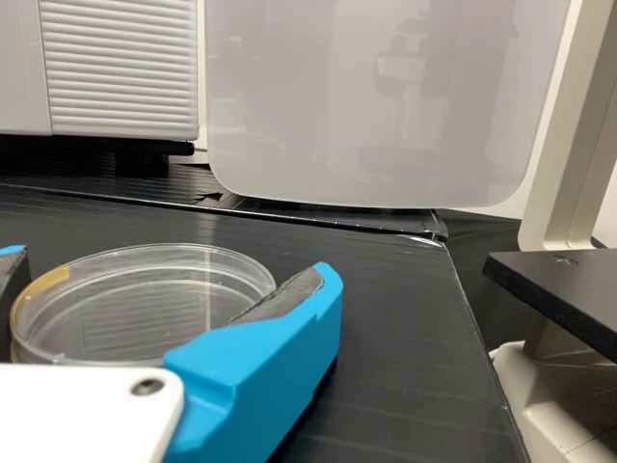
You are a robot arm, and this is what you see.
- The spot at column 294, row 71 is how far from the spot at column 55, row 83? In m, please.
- 0.225 m.
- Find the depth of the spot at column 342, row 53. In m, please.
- 0.302 m.
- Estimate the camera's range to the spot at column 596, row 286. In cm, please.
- 20.9 cm.
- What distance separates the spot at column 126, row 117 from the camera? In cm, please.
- 41.1 cm.
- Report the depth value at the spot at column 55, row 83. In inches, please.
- 14.8 in.
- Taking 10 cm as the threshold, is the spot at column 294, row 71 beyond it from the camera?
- Yes.
